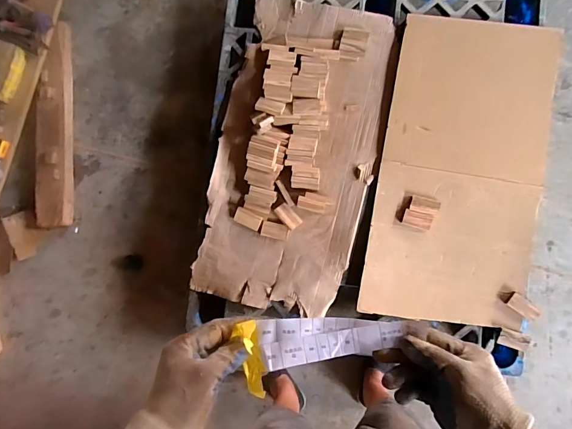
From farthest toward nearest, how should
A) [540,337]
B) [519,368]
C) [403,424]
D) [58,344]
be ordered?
1. [58,344]
2. [540,337]
3. [519,368]
4. [403,424]

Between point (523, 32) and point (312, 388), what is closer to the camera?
point (523, 32)

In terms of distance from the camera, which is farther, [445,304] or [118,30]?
[118,30]

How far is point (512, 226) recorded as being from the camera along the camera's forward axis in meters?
1.085

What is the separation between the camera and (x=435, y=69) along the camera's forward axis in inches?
43.85

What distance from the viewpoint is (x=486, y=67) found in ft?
3.633

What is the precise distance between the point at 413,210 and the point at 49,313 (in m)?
1.281

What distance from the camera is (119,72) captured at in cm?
138.2

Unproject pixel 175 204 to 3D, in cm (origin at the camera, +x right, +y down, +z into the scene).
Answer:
(-38.6, -3.2, 133.6)

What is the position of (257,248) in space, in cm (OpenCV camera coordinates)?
(-8.6, 10.4, 116.0)

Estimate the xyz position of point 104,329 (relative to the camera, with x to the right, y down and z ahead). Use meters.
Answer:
(-0.642, 0.408, 1.333)

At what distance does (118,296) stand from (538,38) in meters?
1.499

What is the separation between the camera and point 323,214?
1159mm

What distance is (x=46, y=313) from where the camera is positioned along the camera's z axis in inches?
52.62

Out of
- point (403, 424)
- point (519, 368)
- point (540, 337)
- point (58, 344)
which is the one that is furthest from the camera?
point (58, 344)

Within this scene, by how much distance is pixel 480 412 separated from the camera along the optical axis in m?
0.340

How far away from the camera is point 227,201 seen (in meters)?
1.180

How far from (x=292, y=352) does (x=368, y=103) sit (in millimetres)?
932

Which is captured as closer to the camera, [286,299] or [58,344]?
[286,299]

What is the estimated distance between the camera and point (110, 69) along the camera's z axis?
137.9 centimetres

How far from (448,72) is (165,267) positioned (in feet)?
3.500

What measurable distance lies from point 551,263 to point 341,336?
42.11 inches

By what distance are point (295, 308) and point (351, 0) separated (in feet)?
3.137
